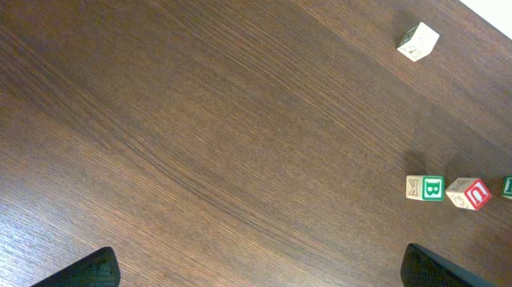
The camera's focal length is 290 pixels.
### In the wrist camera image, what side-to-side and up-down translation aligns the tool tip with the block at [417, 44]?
right: 7.6 inches, up: 1.7 inches

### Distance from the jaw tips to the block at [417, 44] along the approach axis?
12.4 inches

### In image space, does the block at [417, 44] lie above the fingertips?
yes

